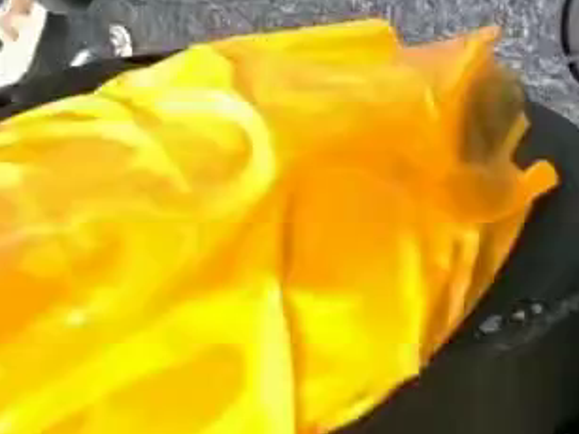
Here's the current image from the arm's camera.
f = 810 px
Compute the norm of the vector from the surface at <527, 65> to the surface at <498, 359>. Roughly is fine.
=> 67 centimeters
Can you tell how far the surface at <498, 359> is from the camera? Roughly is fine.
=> Depth: 8 centimeters.
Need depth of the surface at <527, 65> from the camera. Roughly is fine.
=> It's 71 centimeters away.
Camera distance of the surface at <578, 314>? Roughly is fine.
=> Approximately 9 centimeters.
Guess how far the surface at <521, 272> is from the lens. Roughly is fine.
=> 9 centimeters.
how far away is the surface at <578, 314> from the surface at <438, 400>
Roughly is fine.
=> Just about 2 centimeters.
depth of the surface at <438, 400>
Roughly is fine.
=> It's roughly 8 centimeters from the lens.
